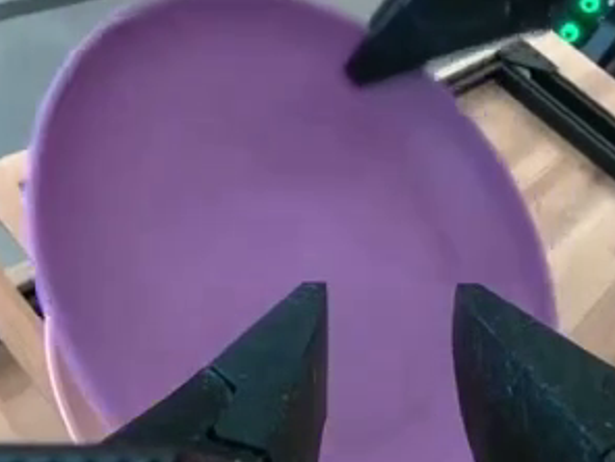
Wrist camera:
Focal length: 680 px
From the camera's point of view, is the spot at pixel x=327, y=175 more than 650mm away? True or false?
=> False
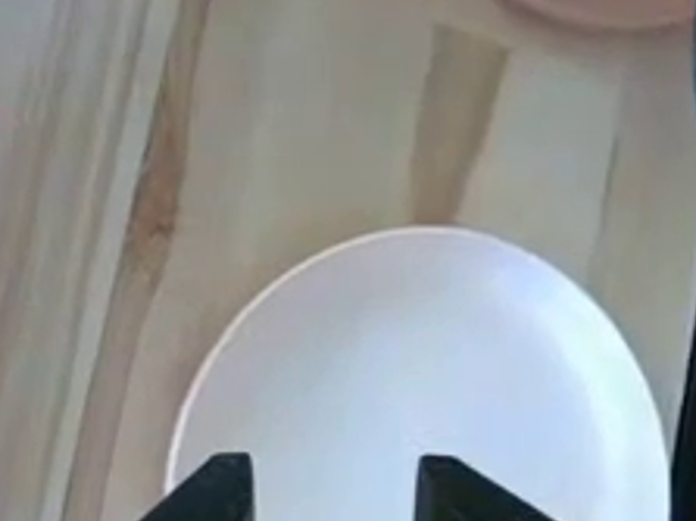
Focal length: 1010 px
From the camera's point of view, is the spot at pixel x=382, y=157 more than 280mm away? True or false?
=> True
